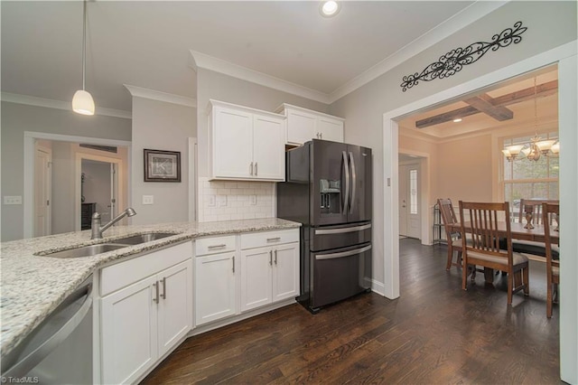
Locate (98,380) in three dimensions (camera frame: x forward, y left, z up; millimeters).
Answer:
(1123, 1009, -1000)

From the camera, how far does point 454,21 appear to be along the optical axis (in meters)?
1.88

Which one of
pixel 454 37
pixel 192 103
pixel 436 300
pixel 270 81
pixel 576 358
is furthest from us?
pixel 192 103

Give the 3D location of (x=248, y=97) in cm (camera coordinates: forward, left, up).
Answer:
(273, 52, 123)

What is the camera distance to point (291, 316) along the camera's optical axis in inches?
83.3

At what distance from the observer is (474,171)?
15.5 ft

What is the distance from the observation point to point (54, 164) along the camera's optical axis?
13.4 feet

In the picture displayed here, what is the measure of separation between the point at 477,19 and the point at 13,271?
3417 millimetres

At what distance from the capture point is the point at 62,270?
0.91 meters

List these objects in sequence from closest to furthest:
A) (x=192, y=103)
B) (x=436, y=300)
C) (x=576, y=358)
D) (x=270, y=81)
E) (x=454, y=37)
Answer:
(x=576, y=358), (x=454, y=37), (x=436, y=300), (x=270, y=81), (x=192, y=103)

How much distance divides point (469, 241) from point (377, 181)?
1.95 meters

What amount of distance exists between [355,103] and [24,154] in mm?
4895

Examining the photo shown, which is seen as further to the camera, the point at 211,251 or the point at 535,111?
the point at 535,111

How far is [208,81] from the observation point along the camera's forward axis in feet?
8.14

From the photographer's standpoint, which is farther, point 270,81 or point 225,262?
point 270,81

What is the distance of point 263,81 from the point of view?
2.80 m

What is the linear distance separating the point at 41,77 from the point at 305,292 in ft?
13.8

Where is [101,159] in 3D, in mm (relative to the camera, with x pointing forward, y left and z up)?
(5078, 4499, 791)

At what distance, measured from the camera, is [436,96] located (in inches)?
80.6

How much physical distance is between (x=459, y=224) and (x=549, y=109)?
2774 millimetres

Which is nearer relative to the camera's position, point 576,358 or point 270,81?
point 576,358

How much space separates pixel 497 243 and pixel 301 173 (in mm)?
2434

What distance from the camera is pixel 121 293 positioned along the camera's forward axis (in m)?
1.23
